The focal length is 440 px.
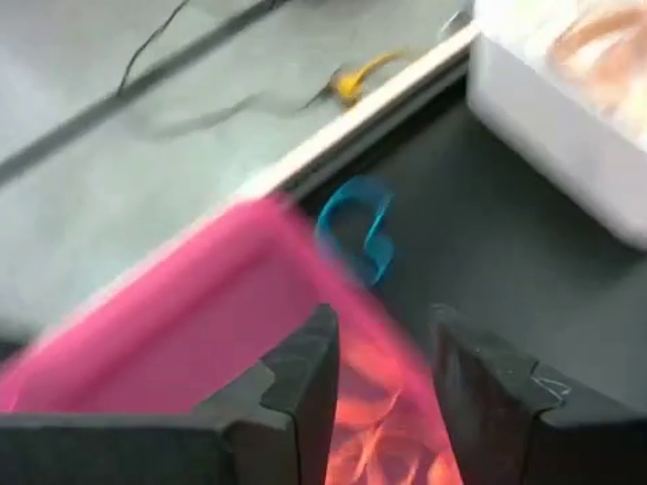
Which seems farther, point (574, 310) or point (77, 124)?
point (77, 124)

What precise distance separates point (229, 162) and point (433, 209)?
1.13 meters

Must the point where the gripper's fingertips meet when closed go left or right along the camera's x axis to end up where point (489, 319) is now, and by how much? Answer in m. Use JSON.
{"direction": "right", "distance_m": 0.090}

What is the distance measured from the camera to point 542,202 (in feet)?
0.96

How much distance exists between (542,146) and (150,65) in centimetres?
154.7

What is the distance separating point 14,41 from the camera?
1657mm

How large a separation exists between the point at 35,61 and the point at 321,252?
1840 millimetres

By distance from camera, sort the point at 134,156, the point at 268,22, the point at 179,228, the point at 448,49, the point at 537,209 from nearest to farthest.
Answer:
the point at 537,209
the point at 448,49
the point at 179,228
the point at 134,156
the point at 268,22

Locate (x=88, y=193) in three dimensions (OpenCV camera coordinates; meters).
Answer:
(-0.726, -0.152, 1.380)

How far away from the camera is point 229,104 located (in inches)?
56.10

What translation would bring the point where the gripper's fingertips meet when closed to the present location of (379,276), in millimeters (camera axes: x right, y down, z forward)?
(22, 3, 179)

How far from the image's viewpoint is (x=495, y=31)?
251 millimetres

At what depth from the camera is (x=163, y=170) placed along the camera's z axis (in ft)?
4.49

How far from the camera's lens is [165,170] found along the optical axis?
1369 millimetres

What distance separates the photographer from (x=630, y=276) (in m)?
0.27

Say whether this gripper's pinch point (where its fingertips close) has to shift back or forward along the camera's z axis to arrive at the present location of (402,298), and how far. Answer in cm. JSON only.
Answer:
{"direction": "forward", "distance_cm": 17.5}

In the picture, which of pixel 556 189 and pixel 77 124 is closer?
pixel 556 189

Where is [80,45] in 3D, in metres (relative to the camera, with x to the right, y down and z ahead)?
(-0.876, -0.712, 1.610)

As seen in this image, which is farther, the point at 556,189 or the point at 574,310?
the point at 556,189

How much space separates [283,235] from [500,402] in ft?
0.62

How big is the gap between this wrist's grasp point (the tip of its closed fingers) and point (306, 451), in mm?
47

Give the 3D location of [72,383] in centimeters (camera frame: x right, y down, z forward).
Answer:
(-14.9, 8.4, 26.3)

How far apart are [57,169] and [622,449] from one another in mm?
1662

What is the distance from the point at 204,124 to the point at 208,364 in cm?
125.7

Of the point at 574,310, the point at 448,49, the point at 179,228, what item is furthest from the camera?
the point at 179,228

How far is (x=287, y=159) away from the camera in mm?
336

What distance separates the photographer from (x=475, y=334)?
0.08 metres
